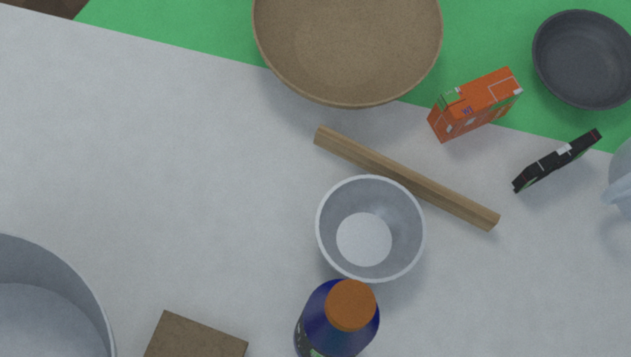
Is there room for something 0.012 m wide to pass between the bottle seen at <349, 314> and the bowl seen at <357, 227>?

yes

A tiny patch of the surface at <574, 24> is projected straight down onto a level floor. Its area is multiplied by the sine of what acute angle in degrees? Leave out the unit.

43

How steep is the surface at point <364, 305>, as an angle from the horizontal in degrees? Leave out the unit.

0

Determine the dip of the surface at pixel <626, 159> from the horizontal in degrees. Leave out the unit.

89

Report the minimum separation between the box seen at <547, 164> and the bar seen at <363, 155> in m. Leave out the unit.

0.035

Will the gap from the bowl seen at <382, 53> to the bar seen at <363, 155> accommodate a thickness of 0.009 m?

yes

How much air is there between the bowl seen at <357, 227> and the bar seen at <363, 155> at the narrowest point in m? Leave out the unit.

0.014

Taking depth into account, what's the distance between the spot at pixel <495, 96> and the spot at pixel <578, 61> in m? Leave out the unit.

0.123

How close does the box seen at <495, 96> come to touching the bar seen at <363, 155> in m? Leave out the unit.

0.044

